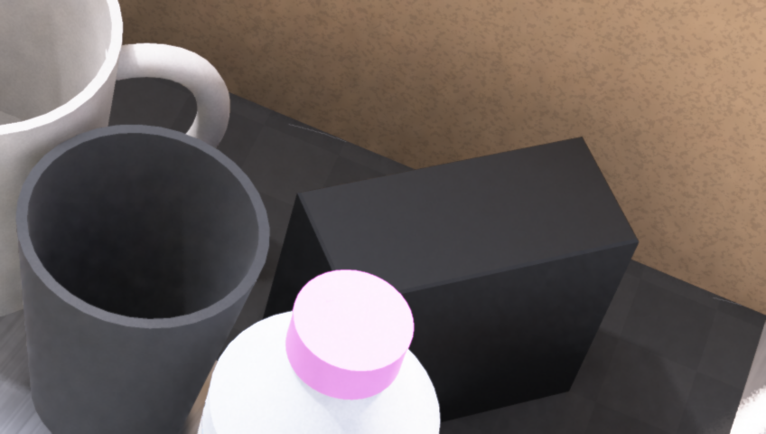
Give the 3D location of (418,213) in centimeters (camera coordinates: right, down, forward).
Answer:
(1.0, -0.1, 66.9)

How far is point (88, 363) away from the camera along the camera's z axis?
647 millimetres

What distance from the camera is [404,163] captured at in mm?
785

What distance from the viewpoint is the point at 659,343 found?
2.496ft

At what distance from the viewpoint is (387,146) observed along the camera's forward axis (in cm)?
78.1

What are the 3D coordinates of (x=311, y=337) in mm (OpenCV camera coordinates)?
(-17, 29, 577)

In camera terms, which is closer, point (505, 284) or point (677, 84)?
point (505, 284)

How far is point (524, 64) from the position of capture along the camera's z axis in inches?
28.83

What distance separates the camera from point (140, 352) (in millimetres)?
637

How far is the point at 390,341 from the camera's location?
22.87 inches

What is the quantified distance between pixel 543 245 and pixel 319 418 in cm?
11.2

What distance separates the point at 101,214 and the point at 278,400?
11.8cm

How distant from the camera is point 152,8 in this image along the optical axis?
77.3cm

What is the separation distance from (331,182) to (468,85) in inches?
2.35

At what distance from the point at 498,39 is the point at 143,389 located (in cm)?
16.1

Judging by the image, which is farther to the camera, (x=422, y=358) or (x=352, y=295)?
(x=422, y=358)

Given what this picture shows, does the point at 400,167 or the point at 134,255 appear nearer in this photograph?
the point at 134,255
